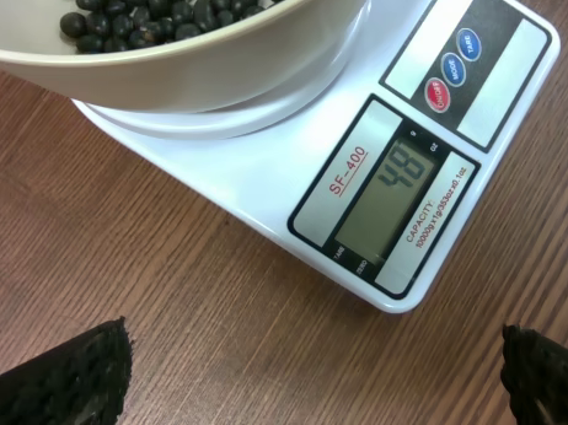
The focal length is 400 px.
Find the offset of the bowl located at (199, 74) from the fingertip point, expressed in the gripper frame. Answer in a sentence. To bring the fingertips to the bowl, the gripper must move 3cm to the left, 6cm up and 3cm forward.
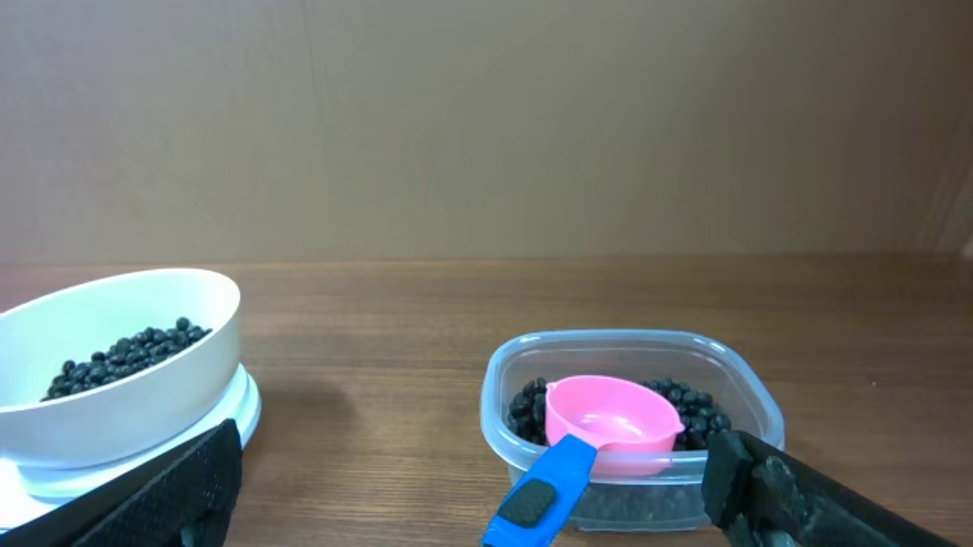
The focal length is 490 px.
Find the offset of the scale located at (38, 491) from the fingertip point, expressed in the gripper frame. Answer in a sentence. To bring the fingertips to the scale, the gripper must move 26cm to the left, 16cm down and 13cm forward.
